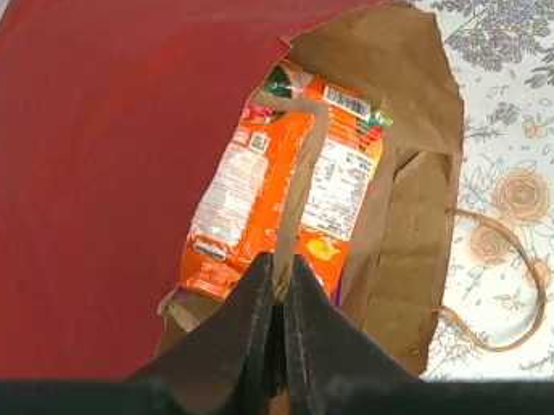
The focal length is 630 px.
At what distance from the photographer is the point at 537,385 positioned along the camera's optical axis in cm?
3.4

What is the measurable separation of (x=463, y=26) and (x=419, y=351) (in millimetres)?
245

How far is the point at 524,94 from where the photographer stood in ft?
1.50

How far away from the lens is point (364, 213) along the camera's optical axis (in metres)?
0.43

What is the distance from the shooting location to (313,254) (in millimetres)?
408

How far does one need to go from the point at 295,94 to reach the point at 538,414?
394mm

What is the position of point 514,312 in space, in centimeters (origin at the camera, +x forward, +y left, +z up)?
(43.1, -16.5, -7.3)

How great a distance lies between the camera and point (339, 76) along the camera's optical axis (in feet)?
1.39

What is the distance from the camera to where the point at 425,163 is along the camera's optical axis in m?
0.44

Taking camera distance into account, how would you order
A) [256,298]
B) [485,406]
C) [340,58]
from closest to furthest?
[485,406] < [256,298] < [340,58]

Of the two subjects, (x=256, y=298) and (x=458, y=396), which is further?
(x=256, y=298)

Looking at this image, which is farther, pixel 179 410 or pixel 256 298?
pixel 256 298

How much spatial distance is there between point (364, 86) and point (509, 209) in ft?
0.45

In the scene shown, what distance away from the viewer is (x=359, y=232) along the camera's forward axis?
433mm

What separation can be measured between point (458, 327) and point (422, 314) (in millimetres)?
28

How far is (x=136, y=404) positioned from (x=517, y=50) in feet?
1.60

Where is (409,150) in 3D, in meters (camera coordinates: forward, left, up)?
(0.443, -0.095, 0.041)

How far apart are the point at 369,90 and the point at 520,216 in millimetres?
141

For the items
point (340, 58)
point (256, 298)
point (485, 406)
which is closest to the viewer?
point (485, 406)

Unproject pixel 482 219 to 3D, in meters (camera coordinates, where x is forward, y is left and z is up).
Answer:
(0.437, -0.145, -0.008)

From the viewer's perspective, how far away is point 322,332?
0.10m

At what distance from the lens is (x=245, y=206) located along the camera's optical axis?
402mm
